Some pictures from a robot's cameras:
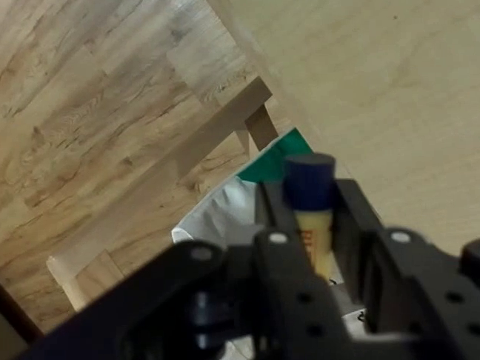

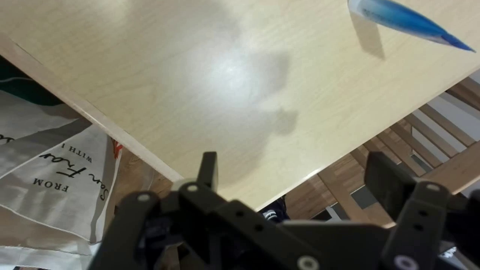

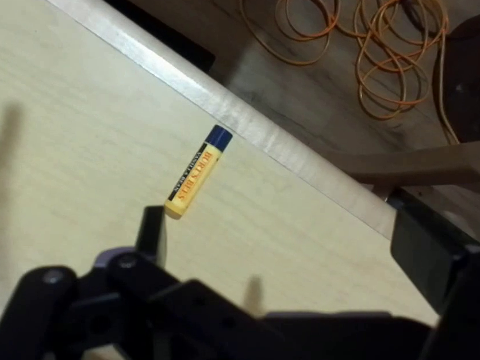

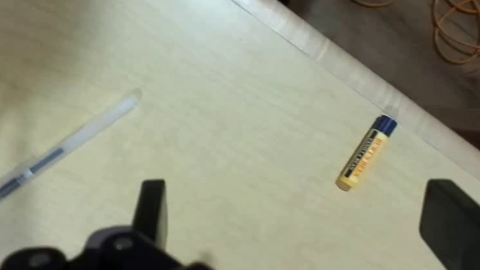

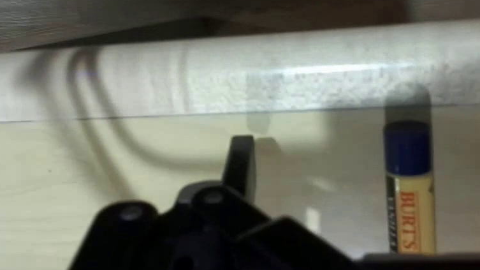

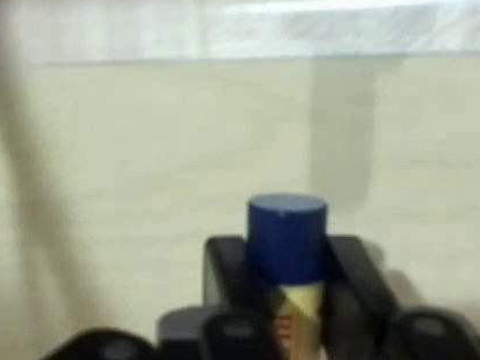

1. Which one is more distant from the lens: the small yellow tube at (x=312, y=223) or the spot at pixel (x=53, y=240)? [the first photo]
The spot at pixel (x=53, y=240).
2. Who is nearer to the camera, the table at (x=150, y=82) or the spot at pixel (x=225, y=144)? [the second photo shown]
The table at (x=150, y=82).
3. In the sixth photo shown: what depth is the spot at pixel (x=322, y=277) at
16.1 cm.
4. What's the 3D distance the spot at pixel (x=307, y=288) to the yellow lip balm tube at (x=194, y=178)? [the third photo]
12.5 cm.
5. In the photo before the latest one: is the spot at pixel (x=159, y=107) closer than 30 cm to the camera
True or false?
True.
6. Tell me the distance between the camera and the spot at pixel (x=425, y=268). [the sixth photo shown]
23.1 cm.
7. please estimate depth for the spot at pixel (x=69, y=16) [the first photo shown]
167.9 cm.
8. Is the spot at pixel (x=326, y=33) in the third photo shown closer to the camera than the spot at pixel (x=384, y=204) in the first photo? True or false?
False.
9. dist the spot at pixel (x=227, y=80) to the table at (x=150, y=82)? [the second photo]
9.7 cm.
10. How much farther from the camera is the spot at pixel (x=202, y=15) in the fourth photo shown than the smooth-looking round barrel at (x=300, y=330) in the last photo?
23.2 cm.
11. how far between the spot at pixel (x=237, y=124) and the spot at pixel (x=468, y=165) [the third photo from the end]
21.7 cm.
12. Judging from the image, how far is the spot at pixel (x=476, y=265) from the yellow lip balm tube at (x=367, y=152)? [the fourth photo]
29.1 cm.
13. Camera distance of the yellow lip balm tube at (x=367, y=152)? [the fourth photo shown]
41.9 cm.
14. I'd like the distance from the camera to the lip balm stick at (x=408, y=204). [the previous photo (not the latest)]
15.8 cm.
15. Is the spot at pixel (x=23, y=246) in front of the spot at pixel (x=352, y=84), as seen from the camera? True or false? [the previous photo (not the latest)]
False.
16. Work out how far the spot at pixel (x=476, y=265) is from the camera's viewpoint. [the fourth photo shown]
13.3 cm.
